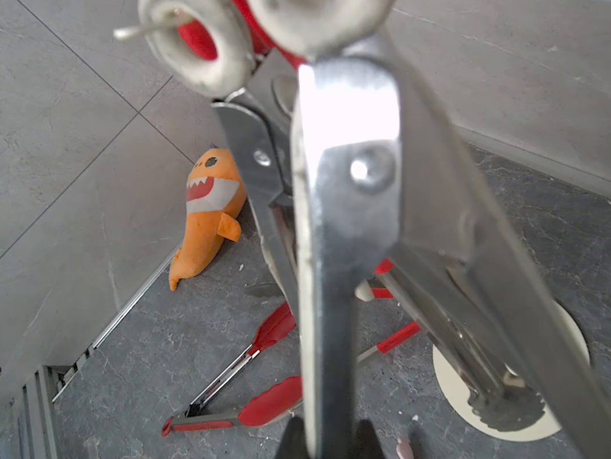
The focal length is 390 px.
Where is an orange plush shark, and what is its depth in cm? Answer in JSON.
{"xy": [216, 191], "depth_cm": 60.0}
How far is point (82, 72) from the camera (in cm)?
56.8
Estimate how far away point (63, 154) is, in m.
0.60
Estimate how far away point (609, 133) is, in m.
0.37
